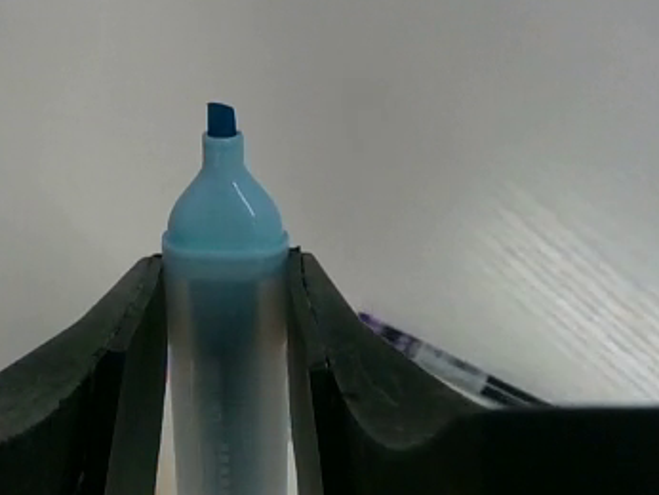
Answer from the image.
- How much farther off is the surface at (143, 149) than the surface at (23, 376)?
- Approx. 9.9 inches.
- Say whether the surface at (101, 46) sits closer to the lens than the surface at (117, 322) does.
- No.
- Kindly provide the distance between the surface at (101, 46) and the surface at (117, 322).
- Approx. 10.7 inches.
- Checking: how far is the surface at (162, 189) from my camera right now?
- Approx. 13.3 inches.
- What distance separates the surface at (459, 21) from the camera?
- Approx. 13.7 inches.
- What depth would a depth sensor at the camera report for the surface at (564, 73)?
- Approx. 13.6 inches.
